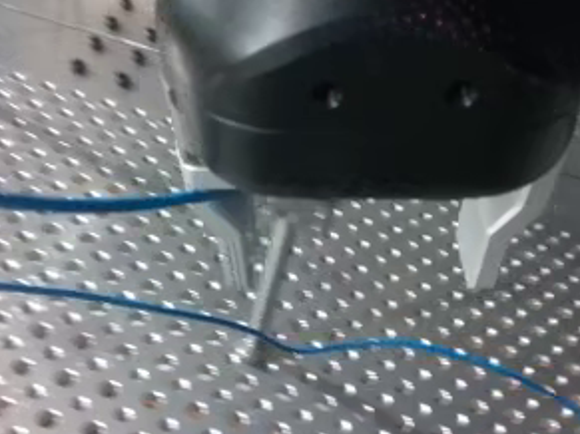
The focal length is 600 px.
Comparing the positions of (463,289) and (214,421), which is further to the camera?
(463,289)

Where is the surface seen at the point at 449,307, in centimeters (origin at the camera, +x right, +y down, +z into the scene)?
(9.1, 5.2, 34.2)

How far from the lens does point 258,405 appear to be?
28.5cm

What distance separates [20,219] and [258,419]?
0.165 m

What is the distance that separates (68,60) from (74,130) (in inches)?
2.80

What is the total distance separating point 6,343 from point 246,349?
109mm

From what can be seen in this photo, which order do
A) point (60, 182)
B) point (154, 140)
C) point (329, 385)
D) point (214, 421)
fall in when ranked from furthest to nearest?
point (154, 140) > point (60, 182) > point (329, 385) > point (214, 421)

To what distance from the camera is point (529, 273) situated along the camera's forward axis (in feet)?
1.224

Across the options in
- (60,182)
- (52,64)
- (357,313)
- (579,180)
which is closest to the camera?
(357,313)

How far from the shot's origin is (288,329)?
0.313 m

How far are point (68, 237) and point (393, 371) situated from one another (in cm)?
18.4

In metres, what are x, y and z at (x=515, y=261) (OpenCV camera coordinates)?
(0.143, 0.029, 0.380)

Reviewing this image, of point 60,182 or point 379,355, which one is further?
point 60,182

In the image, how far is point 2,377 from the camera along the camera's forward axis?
27.1 cm

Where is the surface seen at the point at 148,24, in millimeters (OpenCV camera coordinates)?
(-108, -147, 477)

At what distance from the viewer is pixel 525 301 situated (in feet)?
1.170

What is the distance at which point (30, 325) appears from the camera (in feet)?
0.948

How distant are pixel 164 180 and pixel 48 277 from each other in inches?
3.64

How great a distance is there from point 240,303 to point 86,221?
9.6cm

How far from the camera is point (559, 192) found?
451 mm

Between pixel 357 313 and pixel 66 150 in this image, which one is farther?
pixel 66 150

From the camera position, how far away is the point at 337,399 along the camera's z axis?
292 millimetres

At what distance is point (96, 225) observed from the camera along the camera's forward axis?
335mm
